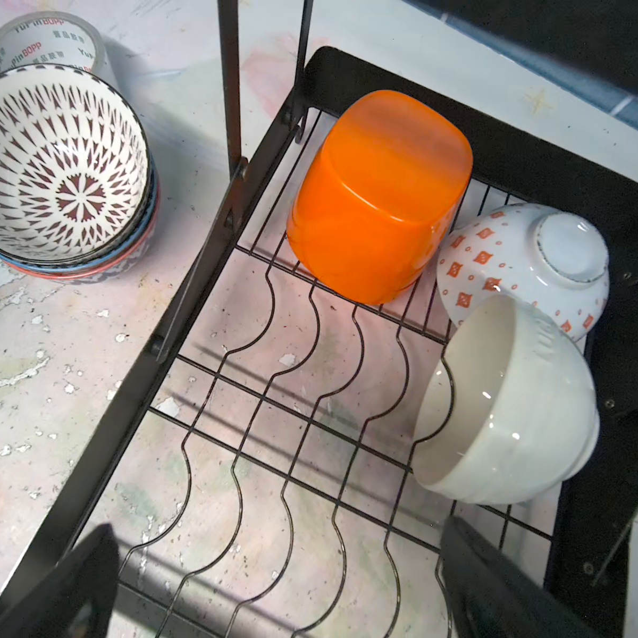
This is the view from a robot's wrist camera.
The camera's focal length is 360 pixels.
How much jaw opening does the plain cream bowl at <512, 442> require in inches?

approximately 4.1 inches

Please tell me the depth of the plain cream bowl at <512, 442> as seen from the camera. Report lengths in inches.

approximately 6.3 inches

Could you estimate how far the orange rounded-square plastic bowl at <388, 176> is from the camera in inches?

approximately 8.2 inches

